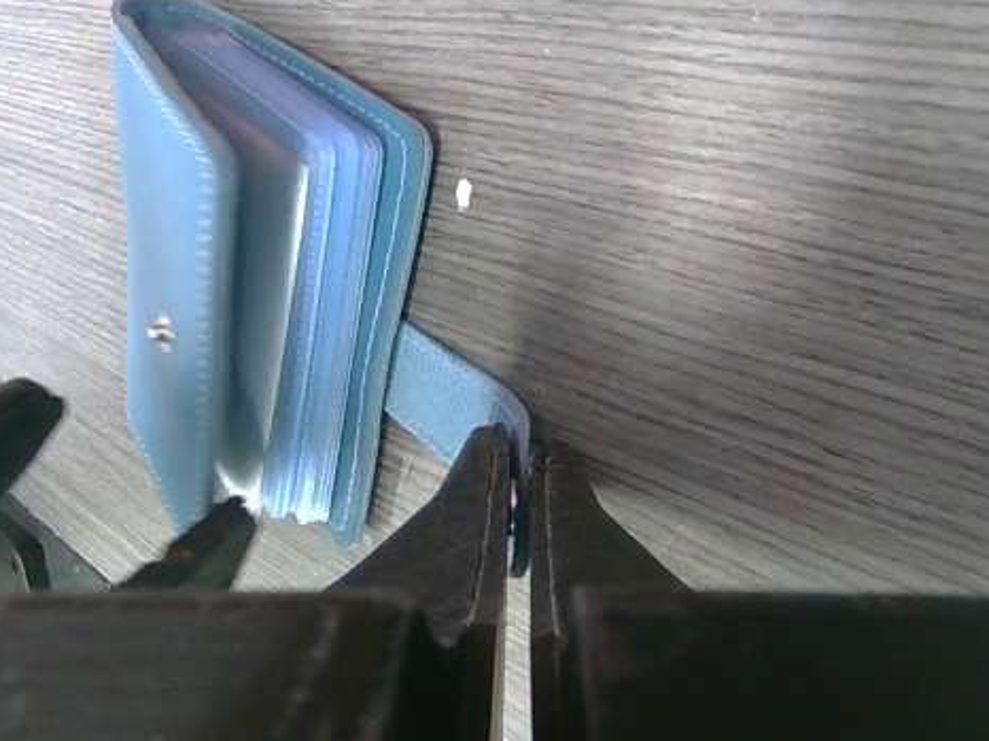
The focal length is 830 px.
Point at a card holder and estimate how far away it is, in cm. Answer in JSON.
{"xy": [276, 179], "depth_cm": 14.2}
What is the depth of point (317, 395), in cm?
16.5
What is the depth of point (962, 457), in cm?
10.6
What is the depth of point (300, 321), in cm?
15.6
